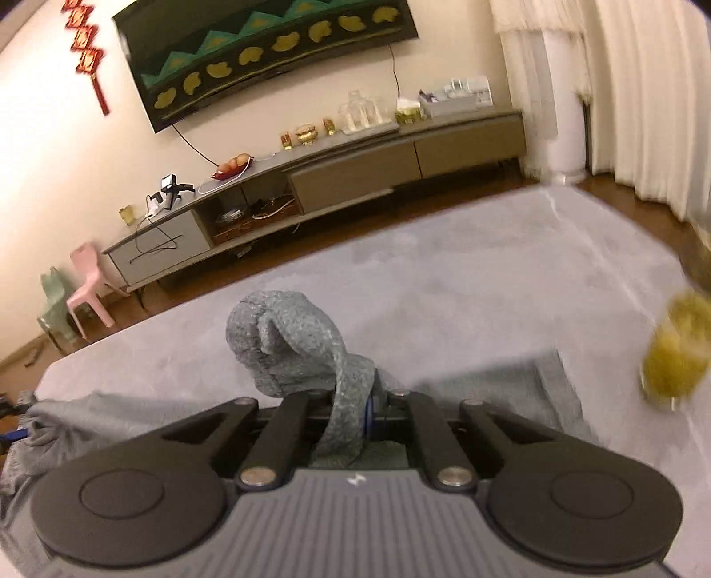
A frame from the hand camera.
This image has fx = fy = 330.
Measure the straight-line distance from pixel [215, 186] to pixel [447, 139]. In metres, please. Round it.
1.1 meters
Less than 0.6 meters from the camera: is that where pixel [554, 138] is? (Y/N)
N
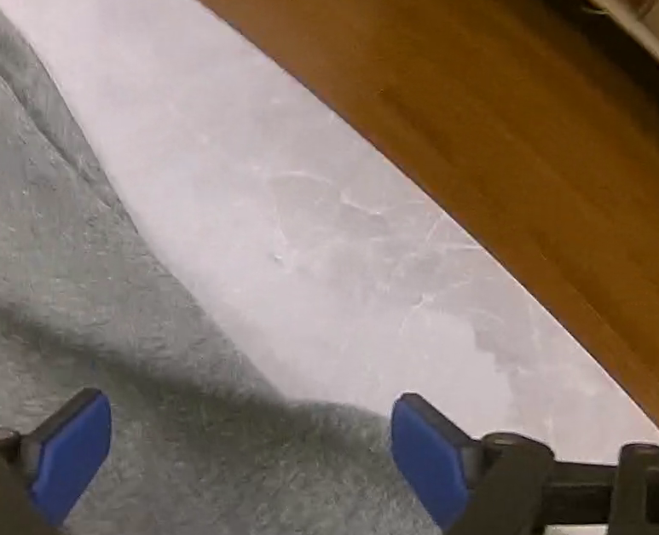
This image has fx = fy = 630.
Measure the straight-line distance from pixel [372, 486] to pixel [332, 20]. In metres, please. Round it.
1.0 meters
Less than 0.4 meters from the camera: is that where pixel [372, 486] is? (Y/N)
Y
